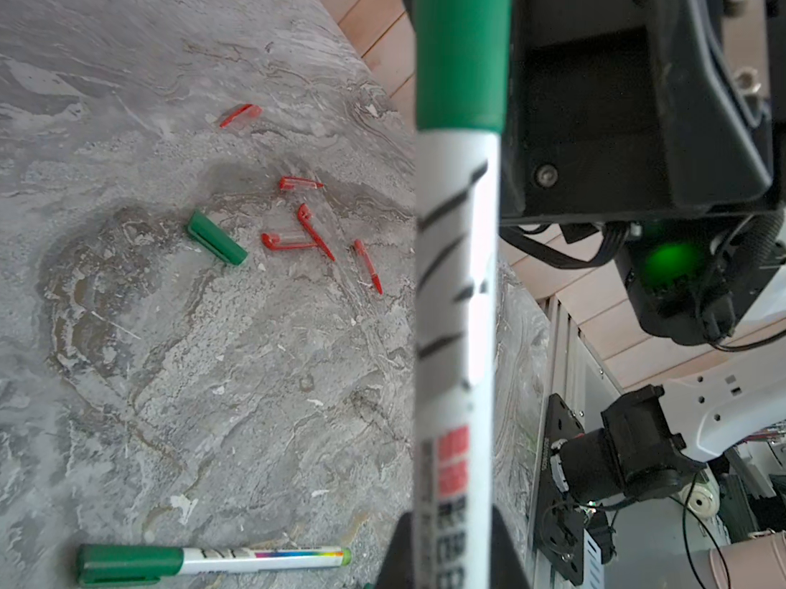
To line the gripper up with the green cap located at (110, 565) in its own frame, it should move 13.9 centimeters to the left and 10.8 centimeters down.
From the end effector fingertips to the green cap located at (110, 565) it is 18.7 centimeters.
